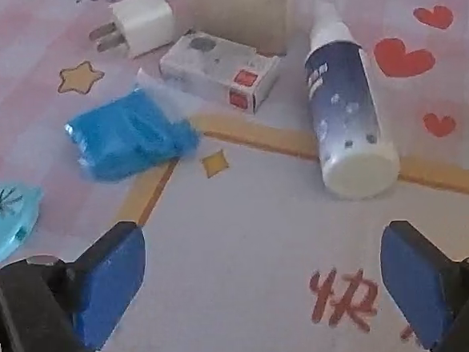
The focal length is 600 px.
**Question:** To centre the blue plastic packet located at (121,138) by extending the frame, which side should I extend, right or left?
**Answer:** left

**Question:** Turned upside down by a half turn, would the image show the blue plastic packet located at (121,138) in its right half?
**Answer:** yes

